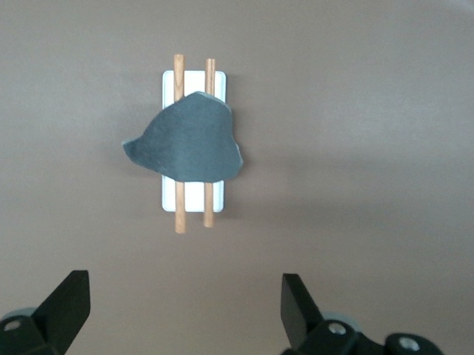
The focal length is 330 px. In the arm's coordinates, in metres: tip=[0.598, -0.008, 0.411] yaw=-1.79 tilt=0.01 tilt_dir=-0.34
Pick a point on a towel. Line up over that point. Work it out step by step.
Towel: at (187, 140)
Where the gripper would land: (201, 187)
Gap right in the image ≈ -0.015 m
Gap up in the image ≈ 0.081 m
Image right, in the arm's axes = (cos(yaw), sin(yaw)) = (cos(-1.79), sin(-1.79)) = (-0.217, -0.976)
Image up, in the arm's axes = (-sin(yaw), cos(yaw)) = (0.976, -0.217)
Move = gap right × image right + gap up × image up = -0.015 × (-0.217, -0.976) + 0.081 × (0.976, -0.217) = (0.082, -0.003) m
Goal = tip + move = (0.598, -0.008) + (0.082, -0.003) = (0.680, -0.011) m
Distance to move = √(0.082² + (-0.003)²) = 0.082 m
Lined up before the move (within 0.02 m)? 0.082 ≥ 0.02, so no
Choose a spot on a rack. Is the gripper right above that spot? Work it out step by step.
Rack: at (194, 196)
Where the gripper would land: (201, 187)
Gap right in the image ≈ -0.014 m
Gap up in the image ≈ -0.016 m
Image right, in the arm's axes = (cos(yaw), sin(yaw)) = (cos(-1.79), sin(-1.79)) = (-0.217, -0.976)
Image up, in the arm's axes = (-sin(yaw), cos(yaw)) = (0.976, -0.217)
Move = gap right × image right + gap up × image up = -0.014 × (-0.217, -0.976) + (-0.016) × (0.976, -0.217) = (-0.013, 0.017) m
Goal = tip + move = (0.598, -0.008) + (-0.013, 0.017) = (0.585, 0.009) m
Distance to move = √((-0.013)² + 0.017²) = 0.021 m
Lined up (within 0.02 m)? 0.021 ≥ 0.02, so no
